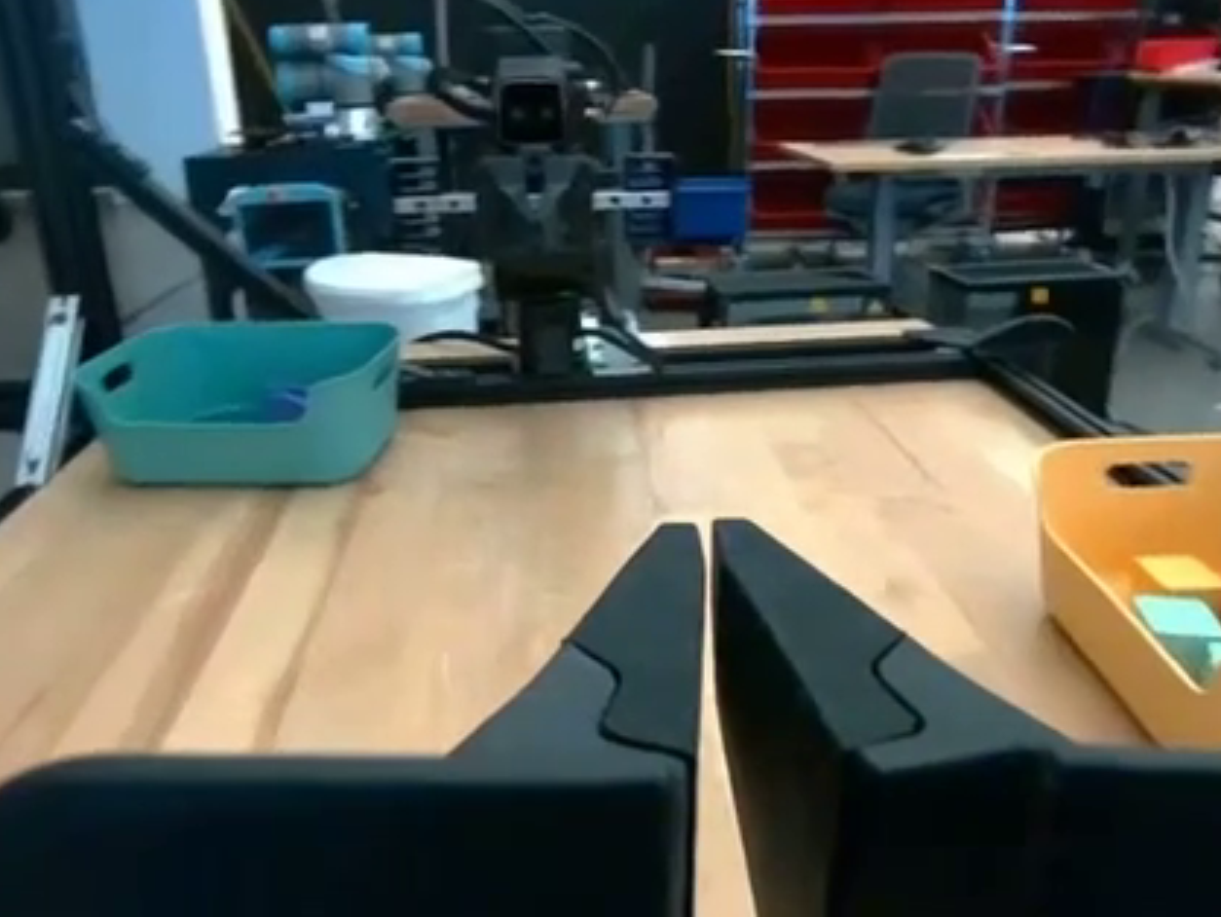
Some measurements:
What's the teal tray at x=232, y=404's width?
=> 20.1cm
